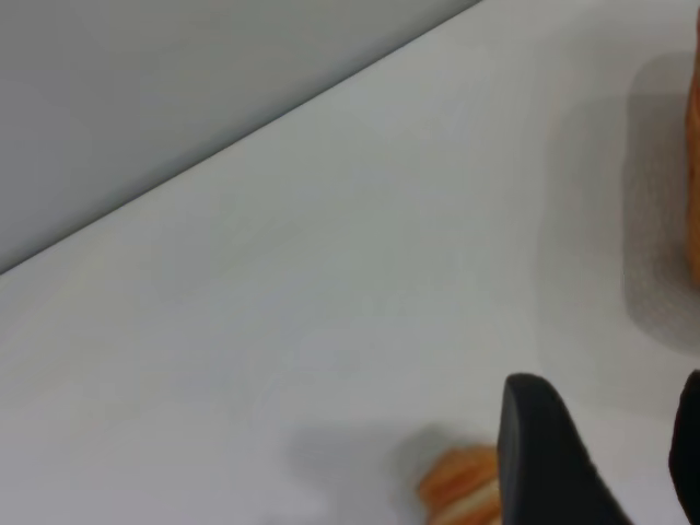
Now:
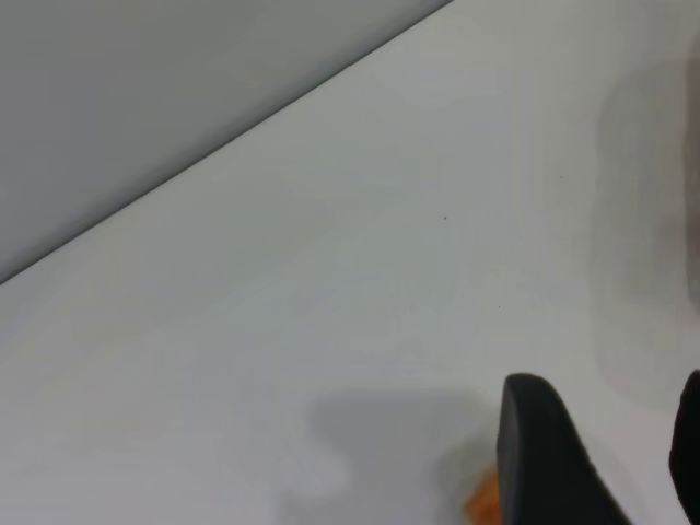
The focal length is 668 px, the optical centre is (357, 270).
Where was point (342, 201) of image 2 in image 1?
[328, 206]
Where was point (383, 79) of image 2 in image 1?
[370, 95]
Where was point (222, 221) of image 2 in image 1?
[215, 220]
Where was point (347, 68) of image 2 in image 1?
[337, 84]
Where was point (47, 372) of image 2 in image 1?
[45, 355]
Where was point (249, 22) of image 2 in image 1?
[249, 38]
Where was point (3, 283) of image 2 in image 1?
[6, 272]
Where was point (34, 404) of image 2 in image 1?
[31, 385]
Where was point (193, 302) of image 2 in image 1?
[185, 294]
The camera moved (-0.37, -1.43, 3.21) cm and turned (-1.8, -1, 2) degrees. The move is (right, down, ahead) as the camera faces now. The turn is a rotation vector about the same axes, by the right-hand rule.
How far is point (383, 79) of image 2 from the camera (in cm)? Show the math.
Same point in image 1: (370, 95)
Lens distortion: small
Corrected for the turn = (370, 95) rotated by (1.8, 1, -2) degrees = (375, 72)
Shift in x = 375 - 383 = -8 px, too small to triangulate
Estimated depth ~ 45.4 cm
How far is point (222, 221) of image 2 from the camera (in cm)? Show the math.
Same point in image 1: (215, 220)
Lens distortion: small
Corrected for the turn = (215, 220) rotated by (1.8, 1, -2) degrees = (225, 204)
Shift in y = 204 - 221 = -17 px
Pixels from centre = 204 - 270 = -66 px
Depth = (focal length * move down - pixels from centre * move ahead) / shift = (668 * (-1.43) - (-66) * 3.21) / (-17) = (-955.24 - (-211.86)) / (-17) = -743.38 / (-17) = 43.7 cm
